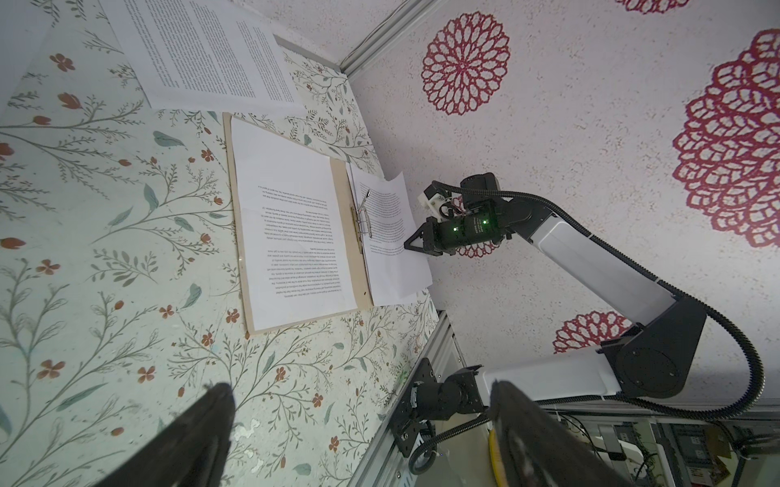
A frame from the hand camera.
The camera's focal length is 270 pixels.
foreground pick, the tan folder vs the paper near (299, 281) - the paper
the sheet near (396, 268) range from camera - 672mm
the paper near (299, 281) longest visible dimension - 298mm
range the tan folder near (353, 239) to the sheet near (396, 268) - 161mm
